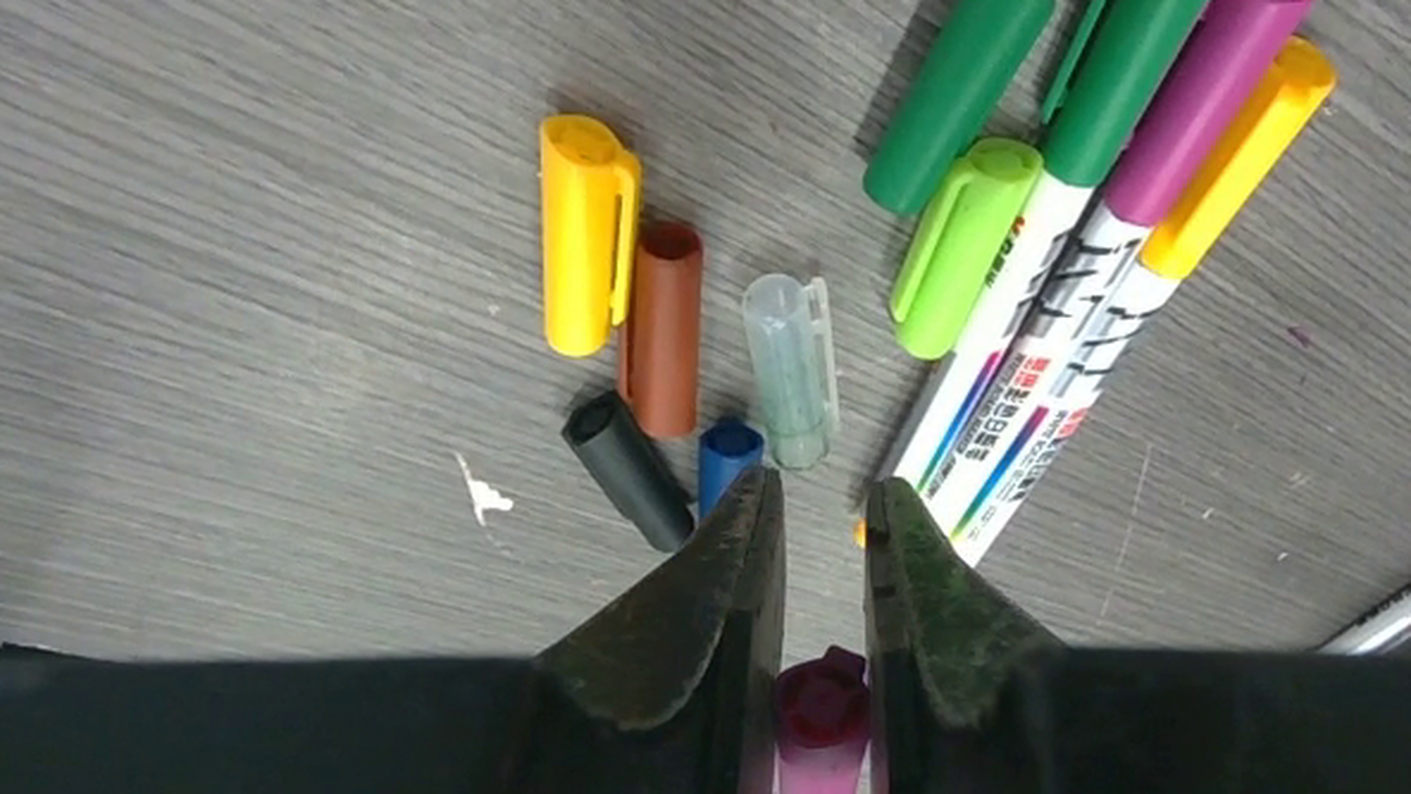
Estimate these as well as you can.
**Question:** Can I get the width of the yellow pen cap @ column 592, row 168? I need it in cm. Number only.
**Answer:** 1.4

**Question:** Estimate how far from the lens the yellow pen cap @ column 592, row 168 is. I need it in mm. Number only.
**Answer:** 149

